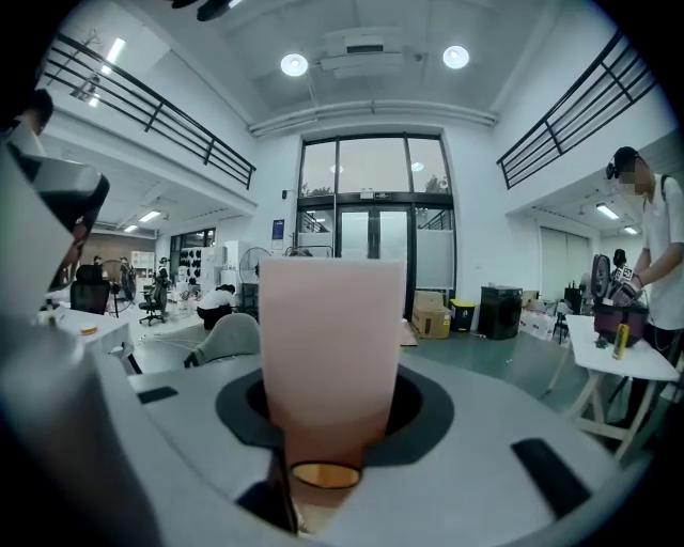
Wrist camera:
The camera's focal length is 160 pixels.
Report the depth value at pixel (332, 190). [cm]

Somewhere near 325.5 centimetres.

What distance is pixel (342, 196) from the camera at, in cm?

313.1 centimetres, roughly.

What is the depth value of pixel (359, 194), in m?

Estimated at 3.057 metres.

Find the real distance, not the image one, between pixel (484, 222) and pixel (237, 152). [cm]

About 529.8 centimetres apart.

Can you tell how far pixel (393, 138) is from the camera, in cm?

300.6 centimetres, roughly.

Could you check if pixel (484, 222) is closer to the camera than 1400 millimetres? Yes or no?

No

